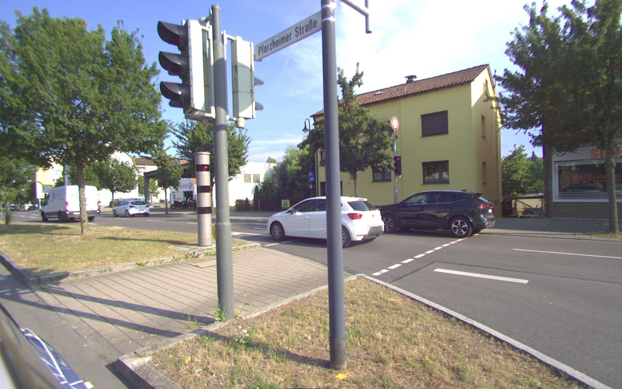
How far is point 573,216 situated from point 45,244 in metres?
21.0

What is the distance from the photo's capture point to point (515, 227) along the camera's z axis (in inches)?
512

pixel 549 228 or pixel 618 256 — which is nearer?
pixel 618 256

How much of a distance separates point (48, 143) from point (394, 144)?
14.0 m

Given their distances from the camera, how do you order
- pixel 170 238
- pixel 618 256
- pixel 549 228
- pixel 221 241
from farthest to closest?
pixel 549 228 → pixel 170 238 → pixel 221 241 → pixel 618 256

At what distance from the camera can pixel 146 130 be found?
11680 mm

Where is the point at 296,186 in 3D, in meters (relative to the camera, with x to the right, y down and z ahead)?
(-0.77, -0.53, 26.31)

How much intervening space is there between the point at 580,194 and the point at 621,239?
5.76 m

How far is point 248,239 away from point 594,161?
1560cm

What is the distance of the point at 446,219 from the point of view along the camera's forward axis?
1117 cm

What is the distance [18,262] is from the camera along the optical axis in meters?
7.14

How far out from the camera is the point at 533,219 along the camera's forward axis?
1495cm

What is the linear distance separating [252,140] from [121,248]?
19968mm

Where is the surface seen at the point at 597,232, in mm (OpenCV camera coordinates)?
(9884, 1280, 10950)

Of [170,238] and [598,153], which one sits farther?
[598,153]

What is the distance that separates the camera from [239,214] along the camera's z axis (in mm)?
28608

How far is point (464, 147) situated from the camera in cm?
1753

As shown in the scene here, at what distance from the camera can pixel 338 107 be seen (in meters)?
2.56

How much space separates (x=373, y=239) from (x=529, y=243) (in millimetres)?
4914

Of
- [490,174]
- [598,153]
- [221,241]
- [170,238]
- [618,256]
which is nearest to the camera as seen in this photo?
[618,256]

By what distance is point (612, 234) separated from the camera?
34.4 feet

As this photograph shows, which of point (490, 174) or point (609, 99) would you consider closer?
point (609, 99)

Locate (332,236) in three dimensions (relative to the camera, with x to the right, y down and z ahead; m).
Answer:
(0.76, 1.20, 9.27)
